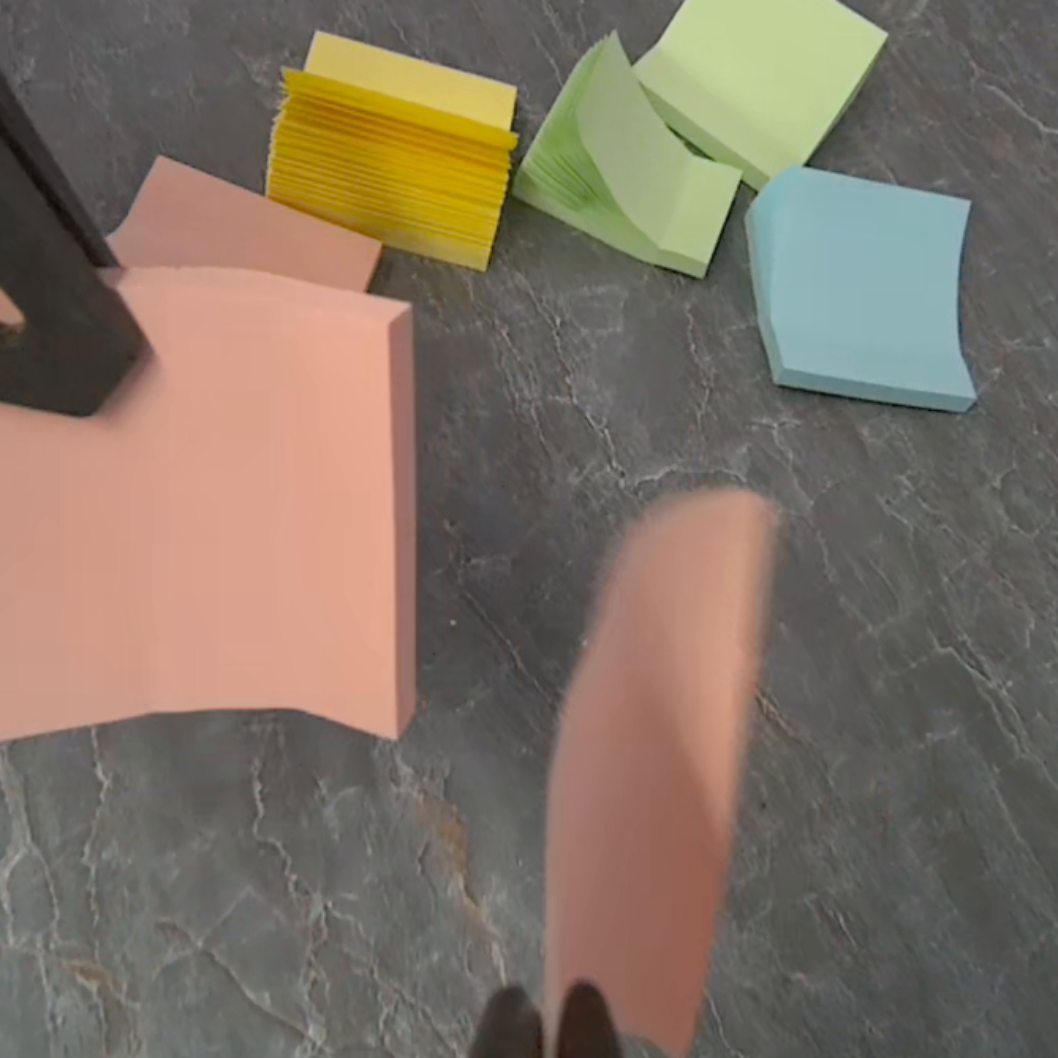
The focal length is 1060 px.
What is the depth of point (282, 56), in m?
0.391
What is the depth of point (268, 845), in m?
0.265
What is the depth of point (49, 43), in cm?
36.8
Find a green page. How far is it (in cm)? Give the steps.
Pixel: (750, 73)
Edges: (676, 12), (836, 121)
Size in the image = √((836 - 676)² + (121 - 12)²) = 194 px
True size ≈ 7.6 cm
Distance from the camera = focal length × true size / size in the image = 1060 × 7.6 / 194 = 41.5 cm
